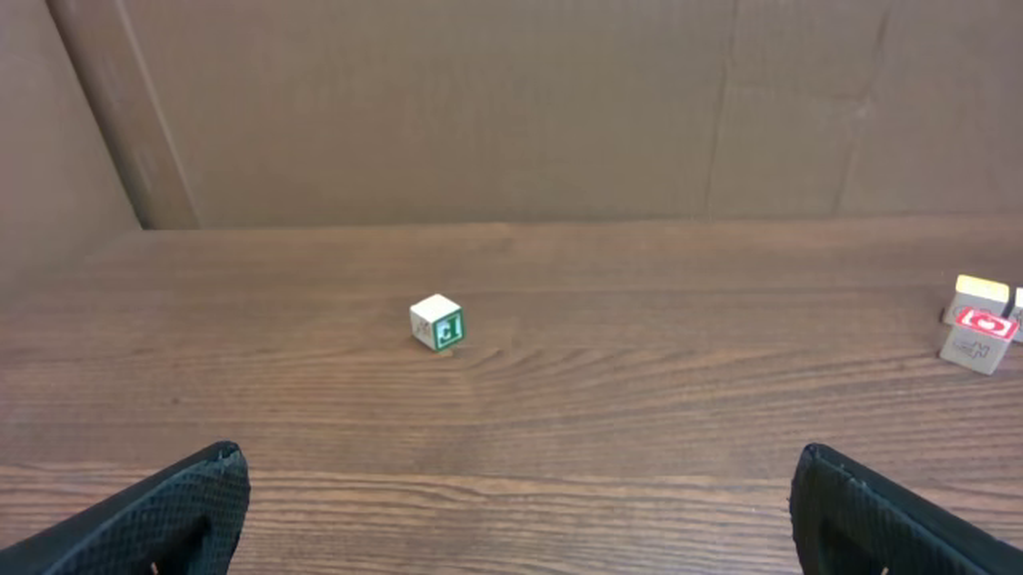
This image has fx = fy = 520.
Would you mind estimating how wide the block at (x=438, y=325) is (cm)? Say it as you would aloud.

Four centimetres

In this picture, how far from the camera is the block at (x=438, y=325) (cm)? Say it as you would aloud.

Thirty-nine centimetres

